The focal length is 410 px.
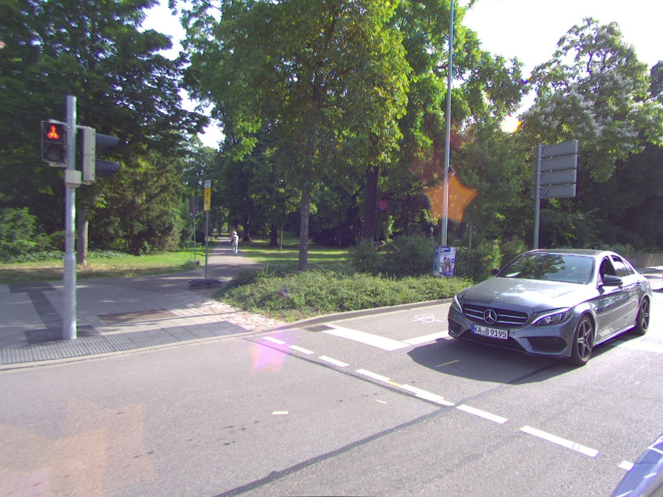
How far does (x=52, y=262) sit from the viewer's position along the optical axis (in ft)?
54.2

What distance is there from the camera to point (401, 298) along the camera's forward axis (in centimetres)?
962

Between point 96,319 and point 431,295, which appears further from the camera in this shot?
point 431,295

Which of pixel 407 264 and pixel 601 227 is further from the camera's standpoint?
pixel 601 227

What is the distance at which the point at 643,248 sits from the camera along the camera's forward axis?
27.8 meters

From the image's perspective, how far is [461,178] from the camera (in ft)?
51.0

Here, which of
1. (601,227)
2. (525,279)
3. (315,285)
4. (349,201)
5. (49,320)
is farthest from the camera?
(349,201)

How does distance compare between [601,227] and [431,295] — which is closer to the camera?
[431,295]

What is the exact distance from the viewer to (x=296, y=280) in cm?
1007

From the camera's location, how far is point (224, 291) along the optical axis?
33.3ft

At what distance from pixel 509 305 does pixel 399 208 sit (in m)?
27.9

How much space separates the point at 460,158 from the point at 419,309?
929 cm

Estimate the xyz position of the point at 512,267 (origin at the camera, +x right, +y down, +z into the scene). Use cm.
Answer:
(313, 31, 711)

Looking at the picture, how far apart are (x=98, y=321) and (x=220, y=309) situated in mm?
2266

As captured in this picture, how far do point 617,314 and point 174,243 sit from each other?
79.7ft

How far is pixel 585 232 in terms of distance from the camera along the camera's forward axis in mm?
21410

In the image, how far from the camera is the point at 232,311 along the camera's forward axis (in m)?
8.38

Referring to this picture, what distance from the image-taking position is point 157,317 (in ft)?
25.4

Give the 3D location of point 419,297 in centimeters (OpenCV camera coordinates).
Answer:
(215, 115, 1003)

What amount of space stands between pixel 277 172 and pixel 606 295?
859cm

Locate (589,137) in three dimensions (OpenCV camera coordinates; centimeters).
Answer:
(1118, -462, 1779)

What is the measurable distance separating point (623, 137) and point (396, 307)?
16.6 m

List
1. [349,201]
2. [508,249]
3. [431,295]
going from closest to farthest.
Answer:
[431,295]
[508,249]
[349,201]
